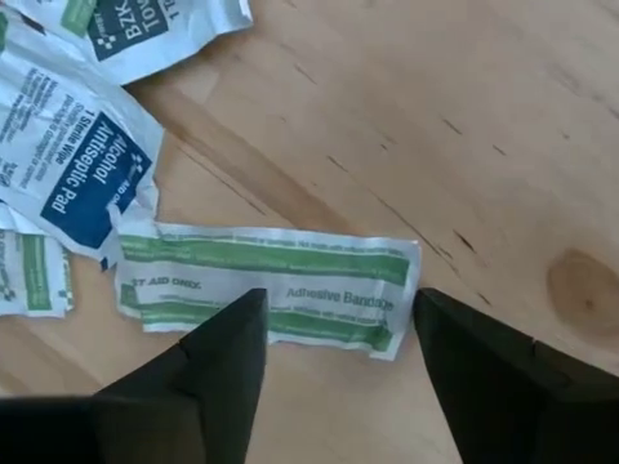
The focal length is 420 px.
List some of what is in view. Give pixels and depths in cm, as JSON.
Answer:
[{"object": "bandage packet", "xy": [304, 273], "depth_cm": 11.0}]

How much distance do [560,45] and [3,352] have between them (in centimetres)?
17.8

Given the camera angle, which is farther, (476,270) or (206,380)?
(476,270)

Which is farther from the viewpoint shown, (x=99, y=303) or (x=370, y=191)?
(x=99, y=303)

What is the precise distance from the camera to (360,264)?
0.11m

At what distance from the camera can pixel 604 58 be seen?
8.8cm

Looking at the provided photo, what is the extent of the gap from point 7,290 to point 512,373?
0.14 meters

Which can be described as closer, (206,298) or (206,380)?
(206,380)

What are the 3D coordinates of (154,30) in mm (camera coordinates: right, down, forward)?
(-35, -46, 95)

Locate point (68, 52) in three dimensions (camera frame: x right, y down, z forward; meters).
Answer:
(-0.057, -0.043, 0.098)

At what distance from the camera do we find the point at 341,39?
9.4 centimetres

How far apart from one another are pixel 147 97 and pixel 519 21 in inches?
3.43

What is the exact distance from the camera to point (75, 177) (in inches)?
4.26

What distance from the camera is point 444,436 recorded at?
0.386ft

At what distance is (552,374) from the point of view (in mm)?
62

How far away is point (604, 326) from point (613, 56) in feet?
0.21

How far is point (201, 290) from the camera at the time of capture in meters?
0.12

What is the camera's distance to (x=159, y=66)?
0.321 feet
